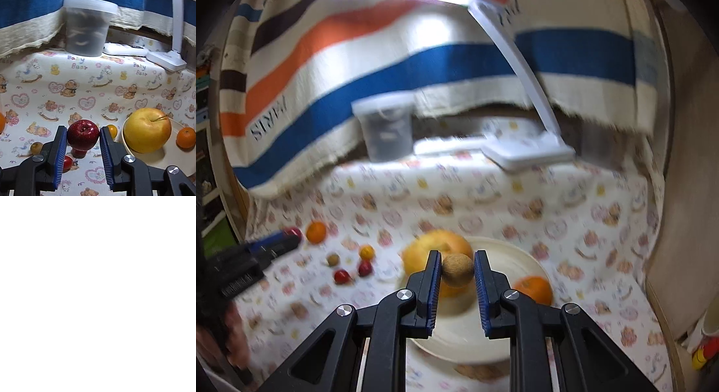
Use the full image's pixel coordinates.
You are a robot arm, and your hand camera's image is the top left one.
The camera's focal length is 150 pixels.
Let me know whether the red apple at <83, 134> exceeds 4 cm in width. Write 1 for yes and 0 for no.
0
